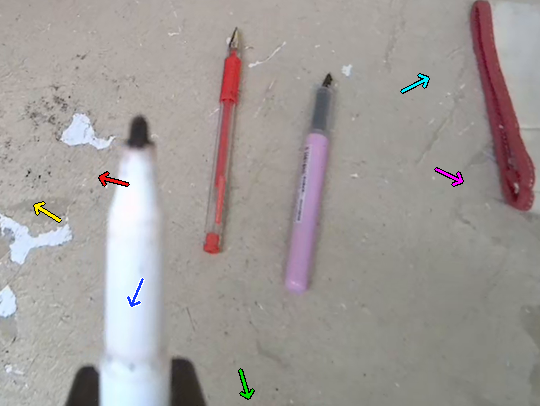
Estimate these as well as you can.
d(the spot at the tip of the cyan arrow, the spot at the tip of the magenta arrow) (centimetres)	6.2
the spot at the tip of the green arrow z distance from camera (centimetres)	25.2
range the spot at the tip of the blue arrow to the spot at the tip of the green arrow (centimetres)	19.0
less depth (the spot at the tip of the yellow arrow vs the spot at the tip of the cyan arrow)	spot at the tip of the yellow arrow
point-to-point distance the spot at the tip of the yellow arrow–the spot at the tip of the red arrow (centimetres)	3.8
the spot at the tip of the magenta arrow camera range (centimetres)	31.1
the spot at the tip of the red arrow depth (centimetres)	27.6
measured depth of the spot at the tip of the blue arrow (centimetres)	7.3
